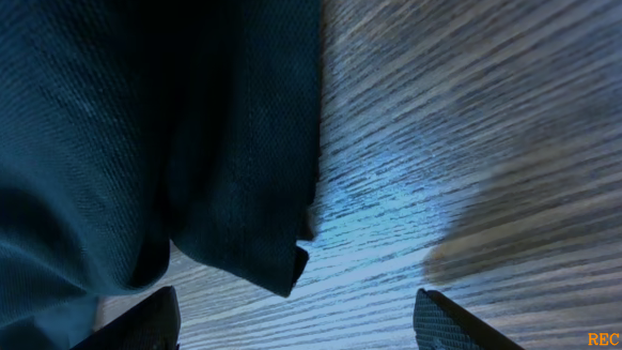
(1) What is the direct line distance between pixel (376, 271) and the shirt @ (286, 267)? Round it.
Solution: roughly 3 cm
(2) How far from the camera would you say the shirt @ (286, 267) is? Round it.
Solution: Depth: 10 cm.
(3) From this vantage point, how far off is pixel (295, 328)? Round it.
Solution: Depth: 14 cm.
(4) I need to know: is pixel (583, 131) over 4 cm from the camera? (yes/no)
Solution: Yes
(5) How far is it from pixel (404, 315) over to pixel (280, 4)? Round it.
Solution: About 10 cm.
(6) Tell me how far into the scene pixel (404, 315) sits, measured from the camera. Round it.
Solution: 11 cm, roughly.
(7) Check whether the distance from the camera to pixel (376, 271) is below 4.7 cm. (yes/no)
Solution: No
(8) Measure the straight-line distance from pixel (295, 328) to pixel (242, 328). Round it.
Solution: That's roughly 3 cm.
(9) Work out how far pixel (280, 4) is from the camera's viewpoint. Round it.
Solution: Estimated at 7 cm.
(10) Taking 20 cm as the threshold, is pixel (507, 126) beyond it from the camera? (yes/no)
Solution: No
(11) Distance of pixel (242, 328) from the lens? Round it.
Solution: About 16 cm from the camera.
